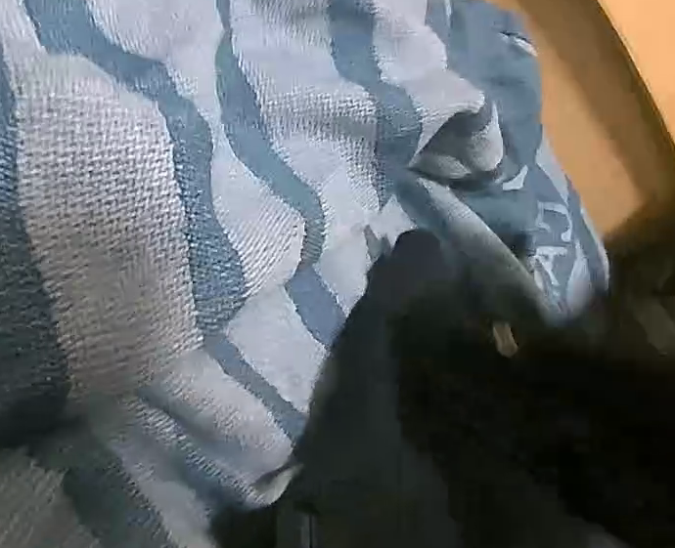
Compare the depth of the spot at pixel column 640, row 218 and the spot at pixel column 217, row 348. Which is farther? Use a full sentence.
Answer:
Between the spot at pixel column 640, row 218 and the spot at pixel column 217, row 348, the object deeper in the scene is the spot at pixel column 640, row 218.
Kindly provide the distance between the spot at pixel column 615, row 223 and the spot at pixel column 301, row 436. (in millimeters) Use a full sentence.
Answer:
Going straight from the spot at pixel column 615, row 223 to the spot at pixel column 301, row 436 covers 377 millimetres.
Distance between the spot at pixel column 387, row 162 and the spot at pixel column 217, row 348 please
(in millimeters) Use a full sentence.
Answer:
distance from the spot at pixel column 387, row 162 to the spot at pixel column 217, row 348 is roughly 75 millimetres
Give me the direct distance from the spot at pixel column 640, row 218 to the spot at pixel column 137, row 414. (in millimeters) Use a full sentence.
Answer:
The distance from the spot at pixel column 640, row 218 to the spot at pixel column 137, row 414 is 419 millimetres.
